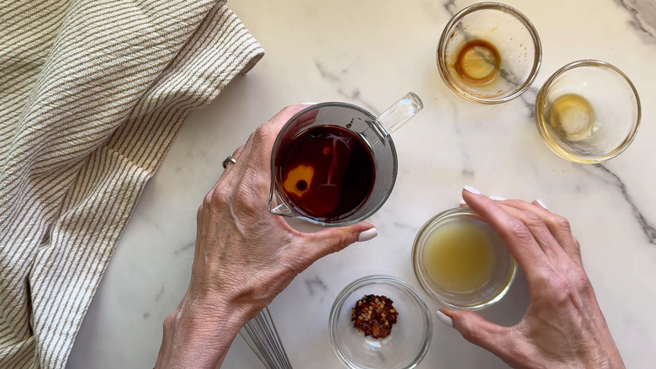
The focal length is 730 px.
the dark brown liquid in measuring cup @ (326, 171) span across: 0.064 m
the glass measuring cup @ (336, 162) span across: 0.081 m
the bowl rim @ (543, 124) span across: 0.077 m
the small glass bowl @ (589, 114) span across: 0.076 m
est. length of the glass measuring cup @ (336, 162): 0.123 m
depth reading for the small glass bowl @ (589, 114): 0.542 m
d(the bowl rim @ (543, 124), the small glass bowl @ (589, 114)): 0.036 m
Distance (the dark brown liquid in measuring cup @ (326, 171), the glass measuring cup @ (336, 162)): 0.009 m
